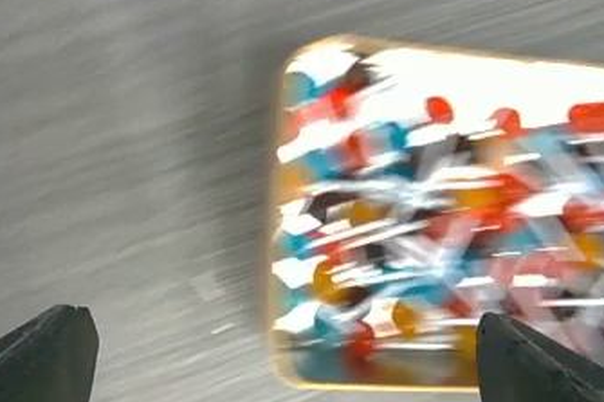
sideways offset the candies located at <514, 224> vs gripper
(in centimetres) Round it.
9 to the right
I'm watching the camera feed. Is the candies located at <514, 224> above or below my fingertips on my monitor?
above
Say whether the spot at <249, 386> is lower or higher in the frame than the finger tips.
lower
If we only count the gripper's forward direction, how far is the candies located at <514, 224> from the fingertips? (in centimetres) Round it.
10
